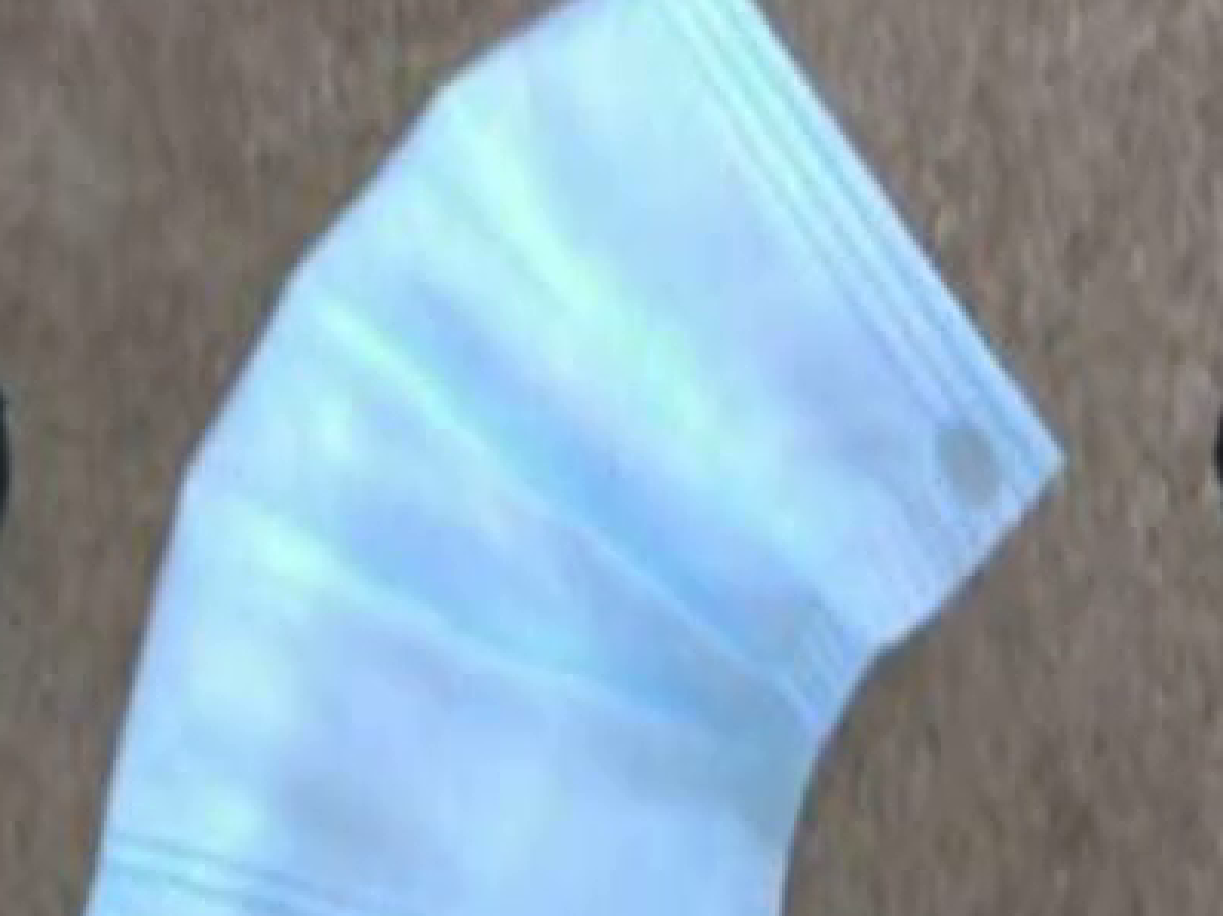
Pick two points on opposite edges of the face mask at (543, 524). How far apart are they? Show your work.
Actual size ~ 9.0 cm
Edge pixels: (236, 389), (864, 665)
Size in pixels = sqrt((864 - 236)**2 + (665 - 389)**2) = 686 px
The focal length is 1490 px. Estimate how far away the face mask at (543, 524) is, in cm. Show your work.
Distance = focal length * actual size / size in pixels = 1490 * 9.0 / 686 = 19.5 cm
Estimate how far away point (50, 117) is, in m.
0.220
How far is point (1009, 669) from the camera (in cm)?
20.9
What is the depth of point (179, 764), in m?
0.199
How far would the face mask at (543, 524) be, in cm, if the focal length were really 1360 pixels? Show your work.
Distance = focal length * actual size / size in pixels = 1360 * 9.0 / 686 = 17.8 cm
